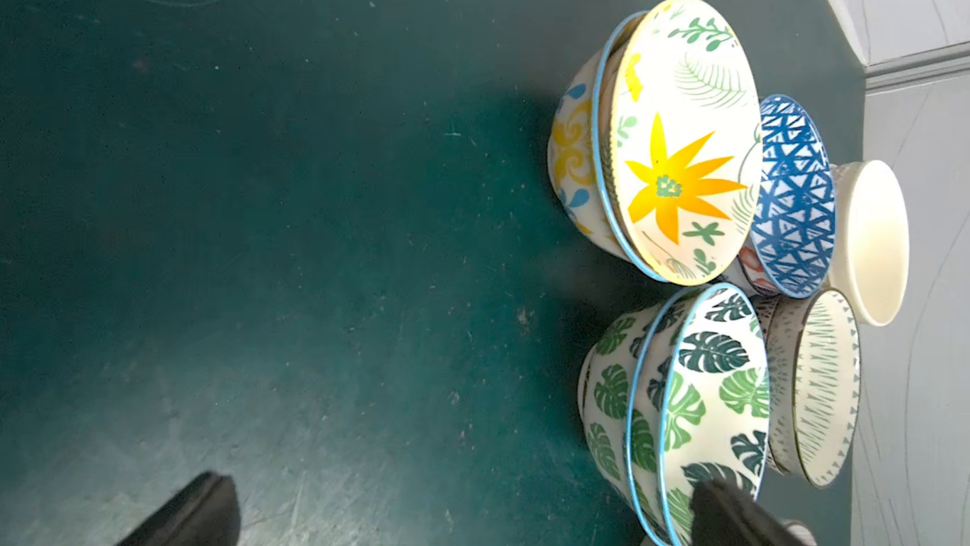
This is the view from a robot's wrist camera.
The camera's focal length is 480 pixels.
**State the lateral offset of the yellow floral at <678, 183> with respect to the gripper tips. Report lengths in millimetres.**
116 millimetres right.

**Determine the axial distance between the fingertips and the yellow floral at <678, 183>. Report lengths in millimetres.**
183 millimetres.

